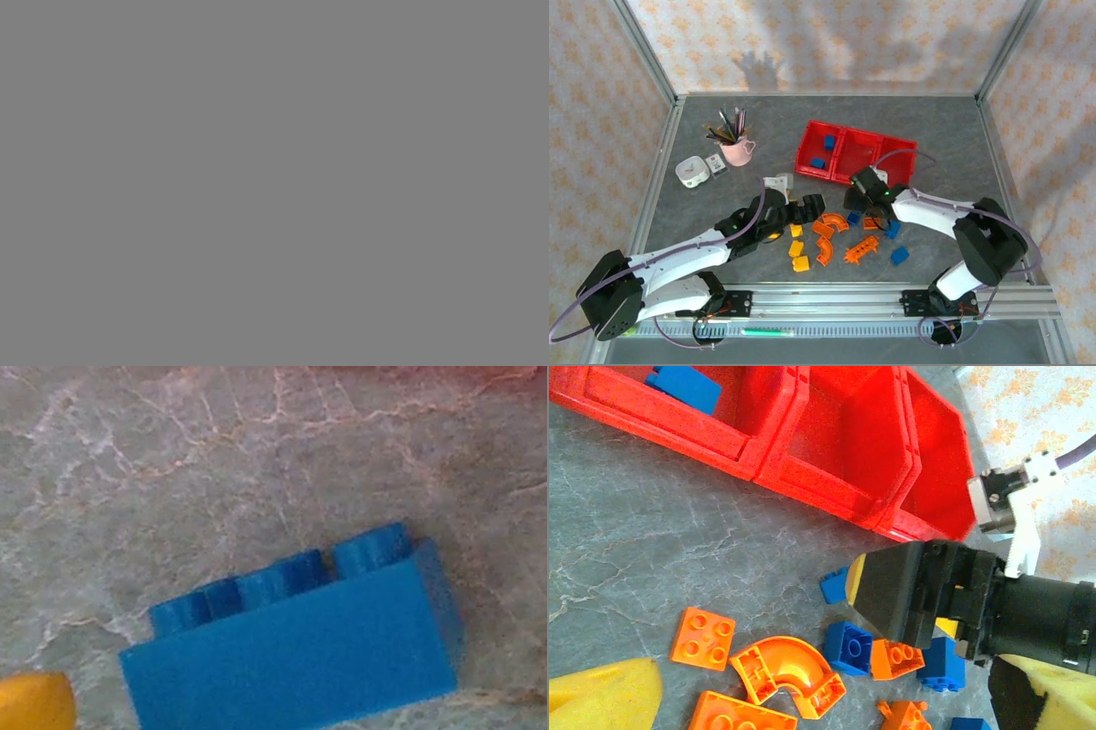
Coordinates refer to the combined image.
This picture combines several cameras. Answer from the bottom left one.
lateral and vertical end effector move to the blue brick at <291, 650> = 1 centimeter to the left; 1 centimeter up
